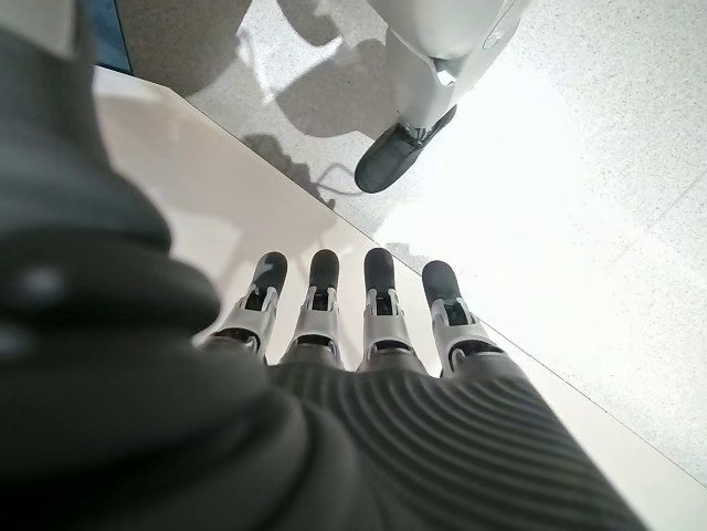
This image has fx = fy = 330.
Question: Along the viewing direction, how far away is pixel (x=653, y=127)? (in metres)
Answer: Approximately 0.441 metres.

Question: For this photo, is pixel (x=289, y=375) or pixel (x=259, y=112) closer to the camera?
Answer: Pretty sure it's pixel (x=289, y=375).

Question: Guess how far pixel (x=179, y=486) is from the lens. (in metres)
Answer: Maybe 0.044 metres.

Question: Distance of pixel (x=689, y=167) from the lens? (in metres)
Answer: I'd say 0.444 metres.

